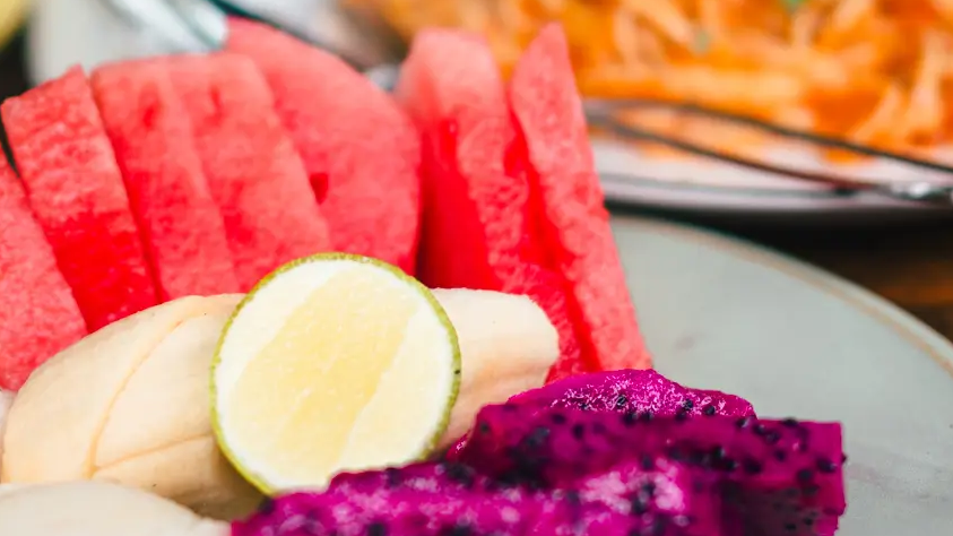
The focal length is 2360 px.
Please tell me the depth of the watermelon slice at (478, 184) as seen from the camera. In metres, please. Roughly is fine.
approx. 0.35 m
